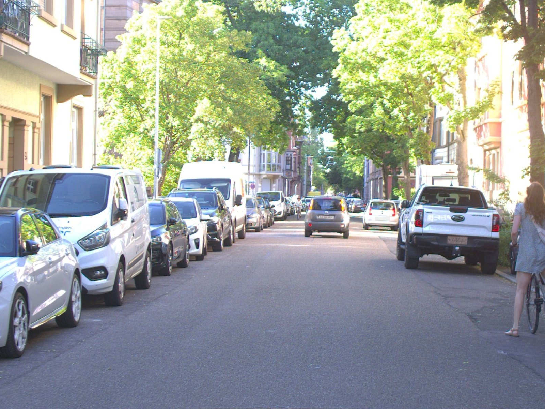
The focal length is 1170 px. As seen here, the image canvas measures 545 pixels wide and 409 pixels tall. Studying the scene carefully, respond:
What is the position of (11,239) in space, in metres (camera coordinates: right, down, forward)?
(-2.77, 0.37, 12.35)

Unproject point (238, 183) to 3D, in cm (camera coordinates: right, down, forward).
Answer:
(-111, -71, 3890)

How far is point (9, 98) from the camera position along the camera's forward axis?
25686 mm

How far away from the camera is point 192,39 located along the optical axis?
188 feet

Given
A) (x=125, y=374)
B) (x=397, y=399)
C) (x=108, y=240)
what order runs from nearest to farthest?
(x=397, y=399) → (x=125, y=374) → (x=108, y=240)

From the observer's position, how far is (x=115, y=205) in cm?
1634

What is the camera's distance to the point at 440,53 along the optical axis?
39.0 meters

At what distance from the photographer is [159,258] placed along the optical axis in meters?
19.6

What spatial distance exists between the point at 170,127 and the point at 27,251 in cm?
4277

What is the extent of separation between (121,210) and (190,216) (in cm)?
851

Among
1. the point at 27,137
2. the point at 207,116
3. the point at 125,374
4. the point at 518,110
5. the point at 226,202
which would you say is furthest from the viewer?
the point at 207,116

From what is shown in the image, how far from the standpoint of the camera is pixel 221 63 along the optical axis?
177 feet

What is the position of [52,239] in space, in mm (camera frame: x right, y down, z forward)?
(-2387, 374, 12646)

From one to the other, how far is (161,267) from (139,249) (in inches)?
93.6

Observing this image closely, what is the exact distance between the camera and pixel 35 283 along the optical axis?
11358 millimetres

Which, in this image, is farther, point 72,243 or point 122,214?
point 122,214

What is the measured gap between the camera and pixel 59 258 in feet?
41.2

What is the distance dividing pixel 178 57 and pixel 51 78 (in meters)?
24.1

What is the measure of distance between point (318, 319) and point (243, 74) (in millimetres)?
39793

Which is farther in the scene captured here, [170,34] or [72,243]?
[170,34]

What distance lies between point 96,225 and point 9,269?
4895 millimetres

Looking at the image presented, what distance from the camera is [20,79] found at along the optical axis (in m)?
26.4
